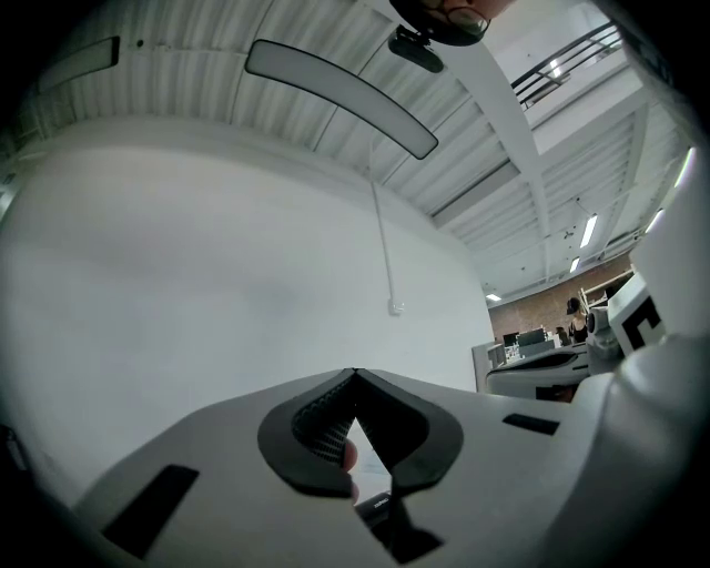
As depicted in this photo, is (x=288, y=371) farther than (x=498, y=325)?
No

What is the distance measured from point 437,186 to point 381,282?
4.256 feet

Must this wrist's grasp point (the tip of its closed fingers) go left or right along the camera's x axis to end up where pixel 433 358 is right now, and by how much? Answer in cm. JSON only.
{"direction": "right", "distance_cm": 51.3}

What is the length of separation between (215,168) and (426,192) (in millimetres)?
1767

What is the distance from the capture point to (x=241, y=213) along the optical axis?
2.067 feet

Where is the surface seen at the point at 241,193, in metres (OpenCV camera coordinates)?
(-0.544, -0.449, 0.656)

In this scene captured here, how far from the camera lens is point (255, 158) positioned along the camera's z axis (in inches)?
30.20

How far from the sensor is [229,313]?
1.618 ft

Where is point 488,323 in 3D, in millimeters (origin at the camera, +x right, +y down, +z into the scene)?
(1846, 508, 1905)

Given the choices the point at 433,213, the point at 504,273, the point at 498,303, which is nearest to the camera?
the point at 433,213

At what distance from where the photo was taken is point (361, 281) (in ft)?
2.87

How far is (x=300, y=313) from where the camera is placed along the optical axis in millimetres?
640

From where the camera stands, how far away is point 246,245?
60.5cm

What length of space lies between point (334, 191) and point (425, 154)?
651mm

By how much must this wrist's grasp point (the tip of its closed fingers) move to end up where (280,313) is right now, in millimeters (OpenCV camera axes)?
(-287, 48, 486)

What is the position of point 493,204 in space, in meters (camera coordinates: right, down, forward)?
(1.657, -0.977, 1.535)

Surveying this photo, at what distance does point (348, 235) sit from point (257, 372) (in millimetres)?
803

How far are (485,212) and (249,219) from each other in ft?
7.92

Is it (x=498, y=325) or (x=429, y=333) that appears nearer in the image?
(x=429, y=333)

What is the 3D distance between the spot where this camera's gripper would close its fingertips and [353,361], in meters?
0.64

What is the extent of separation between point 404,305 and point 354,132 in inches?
51.86

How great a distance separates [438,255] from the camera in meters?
1.57

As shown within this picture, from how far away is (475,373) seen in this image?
1.26 meters

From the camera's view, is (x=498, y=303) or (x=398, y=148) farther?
(x=498, y=303)

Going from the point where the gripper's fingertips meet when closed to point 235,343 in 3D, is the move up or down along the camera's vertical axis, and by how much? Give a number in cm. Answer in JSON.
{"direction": "down", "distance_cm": 13.7}

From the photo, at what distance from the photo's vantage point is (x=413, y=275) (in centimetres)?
117.4

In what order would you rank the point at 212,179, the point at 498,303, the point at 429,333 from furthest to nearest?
the point at 498,303, the point at 429,333, the point at 212,179
